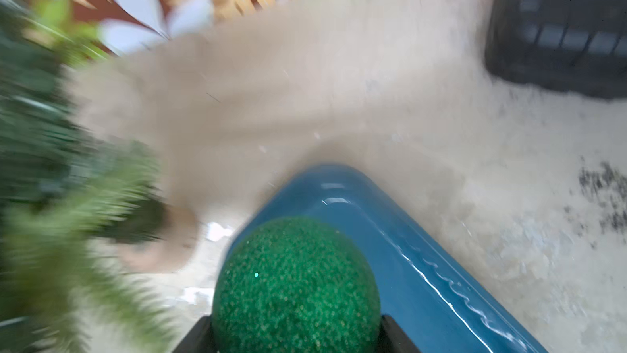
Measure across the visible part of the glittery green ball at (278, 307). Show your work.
True size ≈ 5.3 cm
Edge pixels: (217, 283), (374, 346)
Apparent size = √((374 − 217)² + (346 − 283)²) = 169 px
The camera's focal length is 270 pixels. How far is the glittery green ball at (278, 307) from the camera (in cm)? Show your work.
Depth = focal length × true size ÷ apparent size = 270 × 5.3 ÷ 169 = 8.5 cm
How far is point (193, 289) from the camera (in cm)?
31.3
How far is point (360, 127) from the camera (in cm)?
31.3
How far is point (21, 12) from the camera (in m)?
0.128
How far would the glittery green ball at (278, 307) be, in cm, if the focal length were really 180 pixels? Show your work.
Depth = focal length × true size ÷ apparent size = 180 × 5.3 ÷ 169 = 5.6 cm
